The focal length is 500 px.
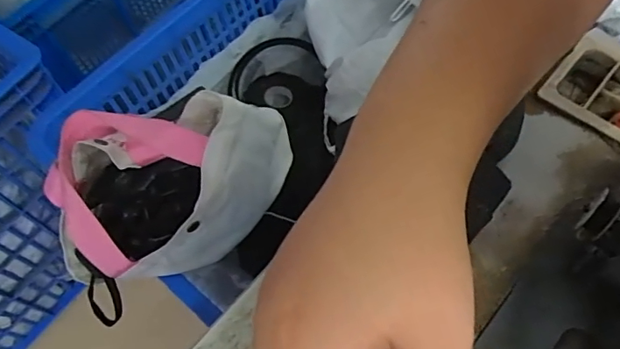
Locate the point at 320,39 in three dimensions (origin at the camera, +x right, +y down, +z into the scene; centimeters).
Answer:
(1.3, -16.7, 61.6)

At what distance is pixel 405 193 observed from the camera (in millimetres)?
186

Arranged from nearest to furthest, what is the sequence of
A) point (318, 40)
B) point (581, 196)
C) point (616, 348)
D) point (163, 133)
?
point (616, 348) → point (581, 196) → point (163, 133) → point (318, 40)

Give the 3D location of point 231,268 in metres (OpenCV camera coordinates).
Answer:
(-0.093, 0.111, 0.586)

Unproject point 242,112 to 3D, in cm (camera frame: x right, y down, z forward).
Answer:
(-5.7, -5.2, 41.8)

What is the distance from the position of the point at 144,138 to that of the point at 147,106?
0.852 ft

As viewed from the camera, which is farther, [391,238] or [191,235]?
[191,235]

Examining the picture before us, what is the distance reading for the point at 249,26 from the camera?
2.266ft

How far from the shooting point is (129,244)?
1.413 feet

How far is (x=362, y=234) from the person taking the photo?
0.598ft

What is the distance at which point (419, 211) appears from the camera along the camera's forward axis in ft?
0.588

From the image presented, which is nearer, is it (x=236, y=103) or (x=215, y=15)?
(x=236, y=103)

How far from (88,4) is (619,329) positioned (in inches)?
35.26

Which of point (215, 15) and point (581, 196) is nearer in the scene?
point (581, 196)

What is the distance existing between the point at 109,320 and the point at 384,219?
12.35 inches

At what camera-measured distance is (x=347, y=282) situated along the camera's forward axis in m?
0.169

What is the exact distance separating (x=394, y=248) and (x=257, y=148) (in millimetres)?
302

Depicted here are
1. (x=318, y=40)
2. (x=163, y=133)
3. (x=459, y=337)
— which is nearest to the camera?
(x=459, y=337)

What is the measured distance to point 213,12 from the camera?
2.101 ft

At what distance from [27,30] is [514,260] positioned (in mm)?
787

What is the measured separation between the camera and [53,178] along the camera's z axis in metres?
0.413

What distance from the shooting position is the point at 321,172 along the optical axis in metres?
0.583

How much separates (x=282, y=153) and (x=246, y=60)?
19.1 cm
